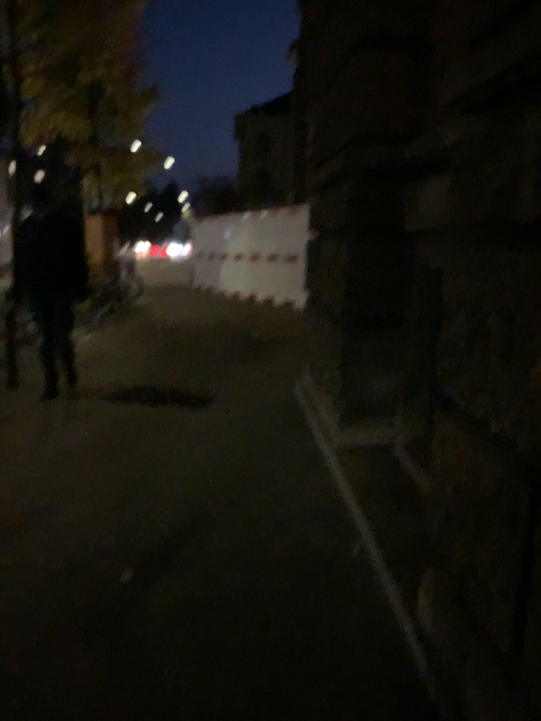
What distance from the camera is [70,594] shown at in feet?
7.75

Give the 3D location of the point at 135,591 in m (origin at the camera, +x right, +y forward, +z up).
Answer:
(-0.53, 2.37, -0.94)

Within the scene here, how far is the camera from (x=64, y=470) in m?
3.68

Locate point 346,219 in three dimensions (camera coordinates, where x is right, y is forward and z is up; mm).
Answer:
(455, 3561, 784)

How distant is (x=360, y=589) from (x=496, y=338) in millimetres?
1344

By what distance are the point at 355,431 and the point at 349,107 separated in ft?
6.39

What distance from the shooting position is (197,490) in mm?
3357

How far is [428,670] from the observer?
1.88m

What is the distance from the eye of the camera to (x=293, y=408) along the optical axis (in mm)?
4883

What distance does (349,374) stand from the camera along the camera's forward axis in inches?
146

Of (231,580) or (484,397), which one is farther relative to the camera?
(231,580)

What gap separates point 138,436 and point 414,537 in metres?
2.31

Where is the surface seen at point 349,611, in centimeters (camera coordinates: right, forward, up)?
(30, 223, -96)

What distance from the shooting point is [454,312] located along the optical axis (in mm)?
1793

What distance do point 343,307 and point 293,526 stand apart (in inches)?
54.2

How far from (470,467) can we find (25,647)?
1597mm

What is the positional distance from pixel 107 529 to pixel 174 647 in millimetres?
991

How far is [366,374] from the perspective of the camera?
369 cm

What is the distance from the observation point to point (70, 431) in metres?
4.47
